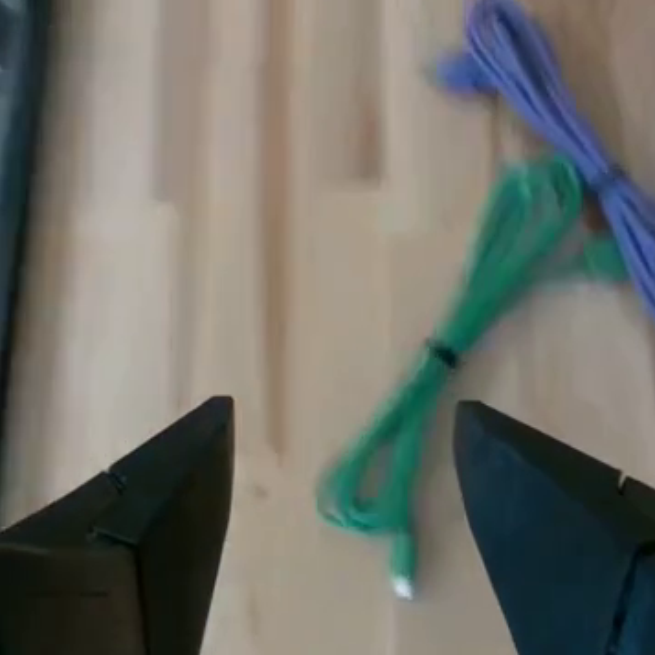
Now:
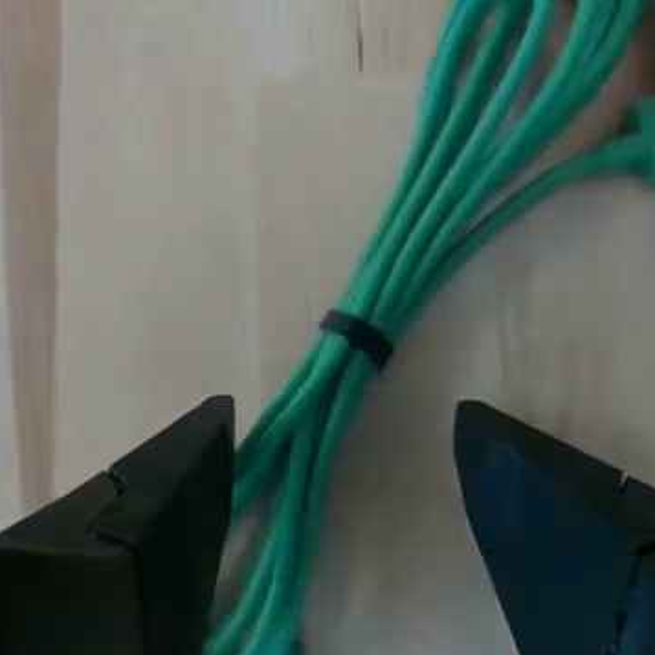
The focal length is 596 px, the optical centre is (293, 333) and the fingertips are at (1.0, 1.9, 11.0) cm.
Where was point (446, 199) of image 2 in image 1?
[485, 291]
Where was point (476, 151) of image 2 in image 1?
[502, 265]
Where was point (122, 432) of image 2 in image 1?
[323, 411]
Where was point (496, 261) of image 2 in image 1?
[514, 319]
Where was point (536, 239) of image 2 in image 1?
[536, 310]
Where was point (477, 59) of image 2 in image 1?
[501, 226]
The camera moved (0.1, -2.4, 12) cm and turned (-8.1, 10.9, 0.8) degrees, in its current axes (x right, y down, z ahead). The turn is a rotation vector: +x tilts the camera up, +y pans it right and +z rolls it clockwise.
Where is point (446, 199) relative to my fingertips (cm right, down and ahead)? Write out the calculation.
In image 1: (485, 291)
Lens distortion: small
Corrected for the turn = (485, 291) rotated by (8.1, -10.9, -0.8) degrees = (367, 206)
Parallax in x = 367 − 446 = -79 px
Pixels from centre = 367 − 293 = 74 px
Depth = (focal length × move right − pixels from centre × move ahead) / parallax = (596 × 0.1 − 74 × 12) / (-79) = (59.6 − 888) / (-79) = -828.4 / (-79) = 10.5 cm
Right of the camera = (x − centre x) × depth / focal length = (446 − 293) × 10.5 / 596 = 2.7 cm
Down from the camera = (y − centre y) × depth / focal length = (199 − 333) × 10.5 / 596 = -2.4 cm
Offset = (right, down, depth) − fingertips = (2.7, -2.4, 10.5) − (1.0, 1.9, 11.0) = (1.7, -4.3, -0.5) cm
If I closed now, would that point be between the fingertips? no
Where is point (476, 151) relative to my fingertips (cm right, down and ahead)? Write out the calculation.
In image 1: (502, 265)
Lens distortion: small
Corrected for the turn = (502, 265) rotated by (8.1, -10.9, -0.8) degrees = (383, 181)
Parallax in x = 383 − 476 = -93 px
Pixels from centre = 383 − 293 = 90 px
Depth = (focal length × move right − pixels from centre × move ahead) / parallax = (596 × 0.1 − 90 × 12) / (-93) = (59.6 − 1080) / (-93) = -1020.4 / (-93) = 11.0 cm
Right of the camera = (x − centre x) × depth / focal length = (476 − 293) × 11.0 / 596 = 3.4 cm
Down from the camera = (y − centre y) × depth / focal length = (151 − 333) × 11.0 / 596 = -3.4 cm
Offset = (right, down, depth) − fingertips = (3.4, -3.4, 11.0) − (1.0, 1.9, 11.0) = (2.4, -5.3, 0.0) cm
If I closed now, would that point be between the fingertips? no
